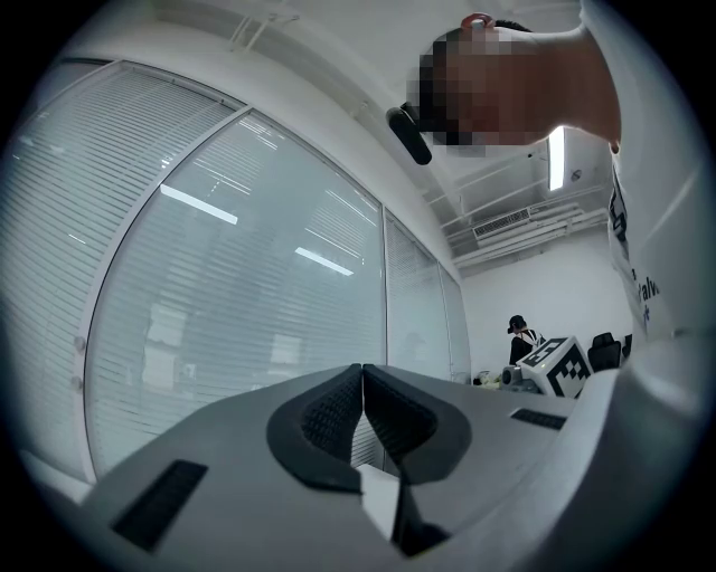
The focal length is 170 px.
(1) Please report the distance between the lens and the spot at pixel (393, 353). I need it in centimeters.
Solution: around 83.3 centimeters
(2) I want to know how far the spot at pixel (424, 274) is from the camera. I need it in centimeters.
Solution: around 144.7 centimeters
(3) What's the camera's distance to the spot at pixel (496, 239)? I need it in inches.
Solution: around 80.0 inches
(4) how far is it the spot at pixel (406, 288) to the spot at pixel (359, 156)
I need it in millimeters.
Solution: around 1100 millimeters
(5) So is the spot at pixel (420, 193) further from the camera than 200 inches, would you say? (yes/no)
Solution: no
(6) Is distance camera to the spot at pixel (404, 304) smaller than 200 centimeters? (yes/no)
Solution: yes
